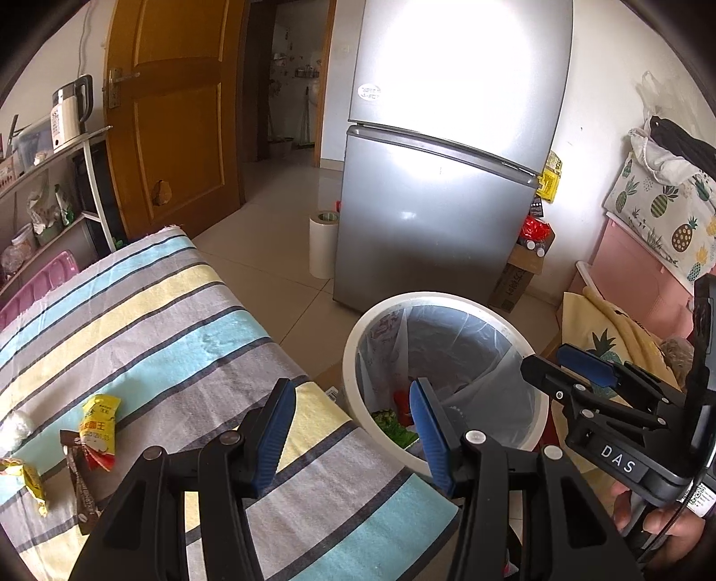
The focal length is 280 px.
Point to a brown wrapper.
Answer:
[83,490]

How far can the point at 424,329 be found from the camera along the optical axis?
15.11 inches

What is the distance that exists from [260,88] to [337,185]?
151.2cm

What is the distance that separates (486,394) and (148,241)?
0.552 metres

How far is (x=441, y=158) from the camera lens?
0.533 m

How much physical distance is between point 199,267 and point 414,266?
585mm

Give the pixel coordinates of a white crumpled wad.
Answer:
[16,429]

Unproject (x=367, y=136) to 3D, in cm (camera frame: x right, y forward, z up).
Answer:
(3.1, 56.8, 42.6)

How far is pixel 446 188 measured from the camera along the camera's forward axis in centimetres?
57.4

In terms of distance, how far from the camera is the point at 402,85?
17.87 inches

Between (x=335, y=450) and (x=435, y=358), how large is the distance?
290 millimetres

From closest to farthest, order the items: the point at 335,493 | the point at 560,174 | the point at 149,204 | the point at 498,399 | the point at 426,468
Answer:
the point at 335,493 < the point at 426,468 < the point at 498,399 < the point at 560,174 < the point at 149,204

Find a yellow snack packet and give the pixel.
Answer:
[101,422]

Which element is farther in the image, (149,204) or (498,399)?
(149,204)

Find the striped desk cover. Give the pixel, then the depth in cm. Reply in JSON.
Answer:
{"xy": [179, 313], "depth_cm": 23.5}

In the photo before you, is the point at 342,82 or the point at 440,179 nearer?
the point at 440,179

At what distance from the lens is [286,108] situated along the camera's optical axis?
2587 mm

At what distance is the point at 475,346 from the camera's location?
1.222 feet

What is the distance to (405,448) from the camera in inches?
12.04

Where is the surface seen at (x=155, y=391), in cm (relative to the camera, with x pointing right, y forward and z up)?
(-16.1, 17.3, -6.3)

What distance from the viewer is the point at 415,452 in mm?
313
